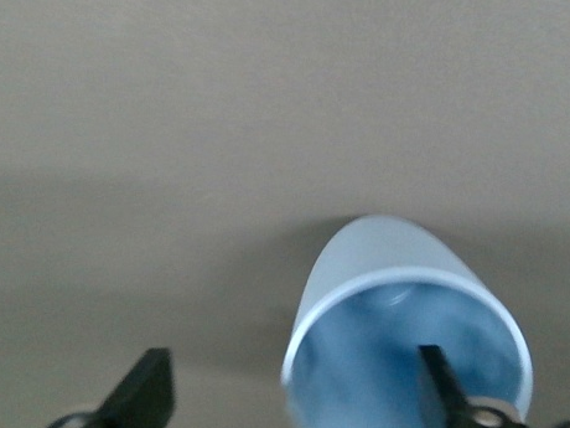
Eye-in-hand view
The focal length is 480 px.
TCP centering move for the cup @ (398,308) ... 4.3 cm right / 0.9 cm up
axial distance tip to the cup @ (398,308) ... 5.4 cm
